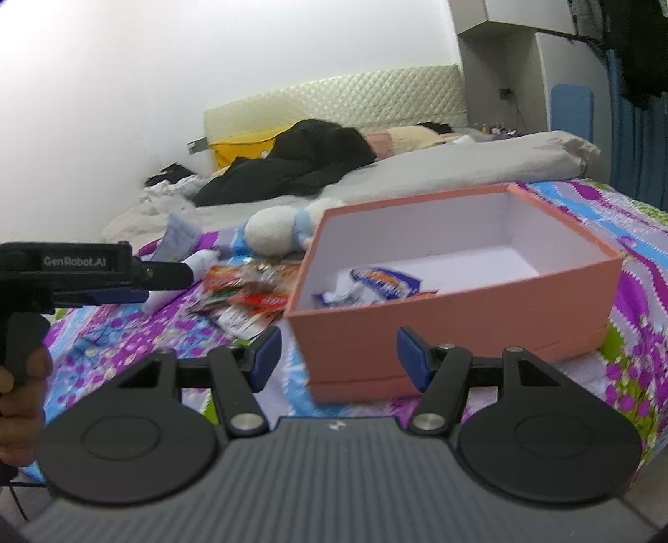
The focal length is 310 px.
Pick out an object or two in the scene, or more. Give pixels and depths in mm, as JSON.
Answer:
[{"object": "blue-and-white packet", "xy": [384, 282], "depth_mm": 422}]

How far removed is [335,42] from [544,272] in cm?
202.9

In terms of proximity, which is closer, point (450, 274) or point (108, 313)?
point (450, 274)

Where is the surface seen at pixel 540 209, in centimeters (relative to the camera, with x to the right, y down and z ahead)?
(28.8, -7.0, 37.4)

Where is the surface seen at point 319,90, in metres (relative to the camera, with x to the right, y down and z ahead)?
(-0.131, -1.103, 1.814)

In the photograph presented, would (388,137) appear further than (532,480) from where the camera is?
Yes

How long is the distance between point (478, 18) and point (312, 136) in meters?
1.382

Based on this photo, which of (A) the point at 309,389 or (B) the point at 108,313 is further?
(B) the point at 108,313

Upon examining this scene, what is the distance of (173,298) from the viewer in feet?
1.864

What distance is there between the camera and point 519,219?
17.60 inches

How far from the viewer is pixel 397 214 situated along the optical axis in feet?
1.669

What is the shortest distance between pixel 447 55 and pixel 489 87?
37.5cm

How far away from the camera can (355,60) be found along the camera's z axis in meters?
1.786

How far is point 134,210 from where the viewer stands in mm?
969

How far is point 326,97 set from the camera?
183.2cm

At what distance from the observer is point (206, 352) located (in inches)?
15.83

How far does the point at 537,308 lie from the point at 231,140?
199.8 centimetres

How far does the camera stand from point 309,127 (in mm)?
1052
